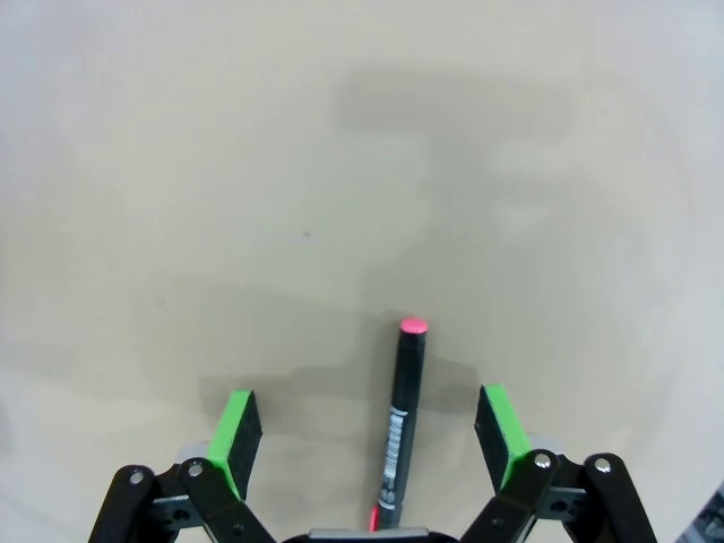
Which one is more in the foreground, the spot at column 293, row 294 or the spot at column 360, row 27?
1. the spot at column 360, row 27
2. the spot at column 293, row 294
1
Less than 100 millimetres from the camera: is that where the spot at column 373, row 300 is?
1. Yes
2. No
2
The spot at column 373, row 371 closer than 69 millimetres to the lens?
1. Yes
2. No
2
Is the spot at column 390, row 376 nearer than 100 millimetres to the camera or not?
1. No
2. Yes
1
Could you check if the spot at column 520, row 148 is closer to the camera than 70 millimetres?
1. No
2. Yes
1
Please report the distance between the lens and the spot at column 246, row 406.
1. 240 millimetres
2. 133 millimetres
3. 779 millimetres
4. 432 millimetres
2
